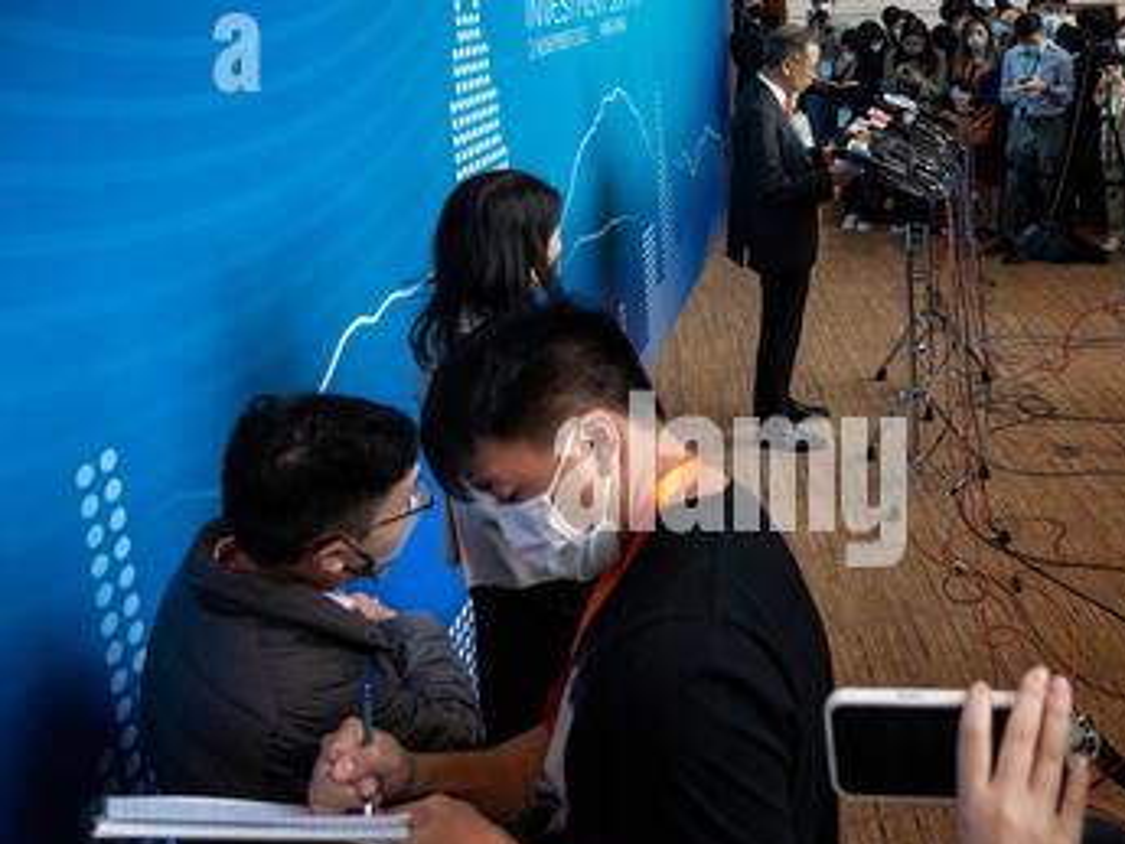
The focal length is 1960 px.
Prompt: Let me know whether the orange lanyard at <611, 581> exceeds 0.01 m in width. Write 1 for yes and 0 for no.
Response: 1

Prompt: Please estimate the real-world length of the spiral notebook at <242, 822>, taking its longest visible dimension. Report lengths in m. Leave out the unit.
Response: 0.32

